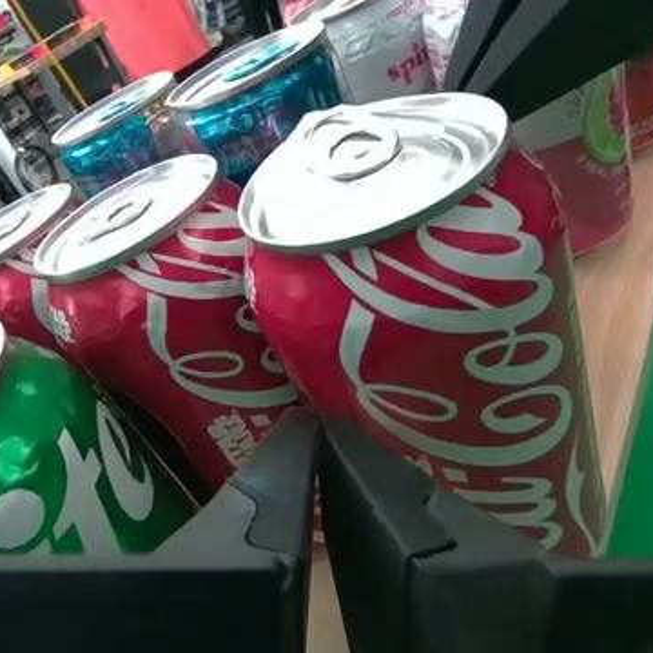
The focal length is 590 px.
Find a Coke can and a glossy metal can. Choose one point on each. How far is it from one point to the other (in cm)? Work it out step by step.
Coke can: pixel (410, 283), depth ≈ 9.4 cm
Glossy metal can: pixel (242, 102), depth ≈ 15.9 cm
Offset across the image ≈ 6.2 cm
Depth offset = 15.9 − 9.4 = 6.5 cm
Straight-line distance = √(offset across the image² + depth offset²) = √(6.2² + 6.5²) = 9.0 cm
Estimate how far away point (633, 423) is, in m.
0.189
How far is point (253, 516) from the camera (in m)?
0.066
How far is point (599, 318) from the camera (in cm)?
21.9
